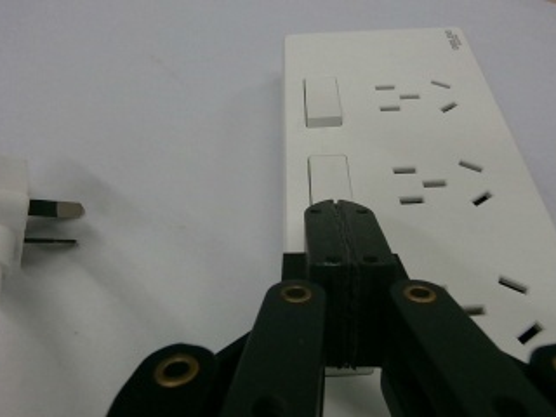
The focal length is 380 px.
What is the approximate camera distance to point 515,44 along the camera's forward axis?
19.9 centimetres

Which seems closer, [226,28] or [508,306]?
[508,306]

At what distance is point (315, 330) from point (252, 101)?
0.15 metres

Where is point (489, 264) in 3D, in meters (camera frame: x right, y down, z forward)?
(0.062, 0.017, 0.106)

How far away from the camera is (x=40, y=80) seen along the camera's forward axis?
214mm

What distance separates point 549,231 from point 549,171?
58mm

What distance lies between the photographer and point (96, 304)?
13.8 centimetres

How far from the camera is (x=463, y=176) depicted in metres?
0.12

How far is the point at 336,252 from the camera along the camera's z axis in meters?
0.08

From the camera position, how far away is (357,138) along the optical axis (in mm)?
138

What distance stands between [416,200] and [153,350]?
100 millimetres

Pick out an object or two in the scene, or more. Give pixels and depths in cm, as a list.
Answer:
- rocker switch (329, 181): 12.8 cm

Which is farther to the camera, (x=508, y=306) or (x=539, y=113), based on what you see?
(x=539, y=113)

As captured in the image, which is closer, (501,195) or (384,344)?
(384,344)

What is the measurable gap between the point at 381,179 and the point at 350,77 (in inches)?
2.17

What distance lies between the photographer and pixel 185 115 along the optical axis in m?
0.19

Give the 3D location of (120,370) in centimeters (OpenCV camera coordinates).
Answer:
(-5.0, 5.2, 12.5)

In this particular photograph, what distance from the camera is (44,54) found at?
0.748ft
